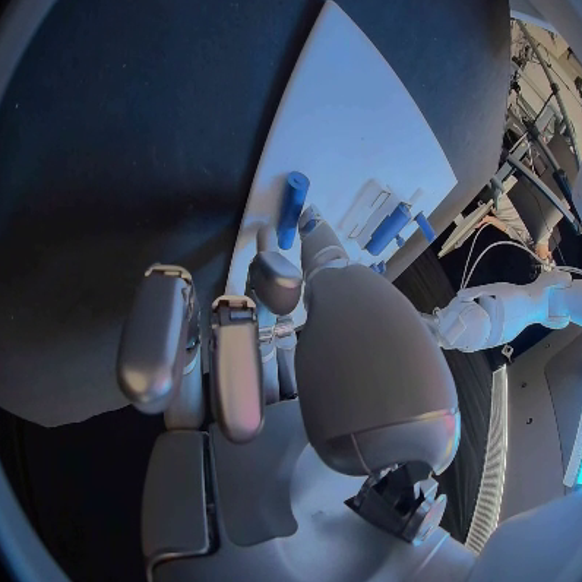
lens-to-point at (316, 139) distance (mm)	103
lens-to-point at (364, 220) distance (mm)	184
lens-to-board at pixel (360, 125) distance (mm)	105
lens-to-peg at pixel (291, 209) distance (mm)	123
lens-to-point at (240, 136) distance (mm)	87
